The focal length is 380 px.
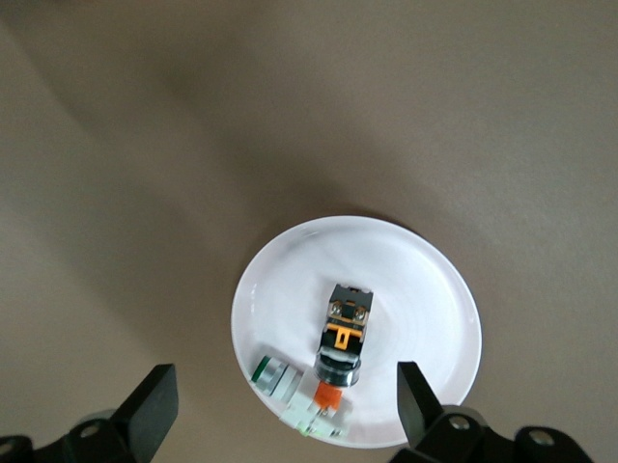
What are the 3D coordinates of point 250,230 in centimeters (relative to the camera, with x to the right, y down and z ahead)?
(-4.8, -0.2, 29.6)

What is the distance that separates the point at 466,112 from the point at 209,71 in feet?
0.616

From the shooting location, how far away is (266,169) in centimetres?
28.4

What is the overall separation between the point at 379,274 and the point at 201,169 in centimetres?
16.1

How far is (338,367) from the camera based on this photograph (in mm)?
259

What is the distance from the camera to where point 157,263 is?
0.320 m

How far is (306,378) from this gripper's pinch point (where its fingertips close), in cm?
13.5

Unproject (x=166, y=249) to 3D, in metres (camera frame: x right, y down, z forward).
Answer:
(-0.122, 0.014, 0.315)

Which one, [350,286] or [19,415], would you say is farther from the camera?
[19,415]

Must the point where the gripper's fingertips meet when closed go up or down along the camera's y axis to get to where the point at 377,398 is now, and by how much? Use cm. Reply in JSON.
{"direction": "down", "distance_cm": 7.0}

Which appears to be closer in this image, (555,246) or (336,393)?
(555,246)

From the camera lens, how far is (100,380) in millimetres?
358

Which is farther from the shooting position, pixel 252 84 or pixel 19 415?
pixel 19 415

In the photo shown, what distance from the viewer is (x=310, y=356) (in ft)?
0.973

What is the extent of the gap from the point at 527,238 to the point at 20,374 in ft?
1.590

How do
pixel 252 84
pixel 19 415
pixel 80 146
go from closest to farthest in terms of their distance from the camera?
pixel 252 84
pixel 80 146
pixel 19 415

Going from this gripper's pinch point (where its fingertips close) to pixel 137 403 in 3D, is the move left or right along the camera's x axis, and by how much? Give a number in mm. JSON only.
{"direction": "left", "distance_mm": 45}

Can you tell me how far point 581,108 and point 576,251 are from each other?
92 mm

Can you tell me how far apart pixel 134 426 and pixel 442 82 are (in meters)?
0.252

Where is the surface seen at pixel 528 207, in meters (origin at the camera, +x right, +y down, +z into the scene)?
(0.146, -0.017, 0.250)

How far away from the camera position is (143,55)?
28.9cm

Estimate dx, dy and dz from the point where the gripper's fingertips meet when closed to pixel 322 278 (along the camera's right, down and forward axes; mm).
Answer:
(19, -26, 118)

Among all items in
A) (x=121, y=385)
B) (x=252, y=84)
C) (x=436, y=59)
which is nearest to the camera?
(x=436, y=59)

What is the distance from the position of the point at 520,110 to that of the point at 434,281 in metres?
0.126

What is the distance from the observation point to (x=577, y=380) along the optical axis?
263mm

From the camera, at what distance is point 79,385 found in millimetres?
365

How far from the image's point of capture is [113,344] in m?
0.347
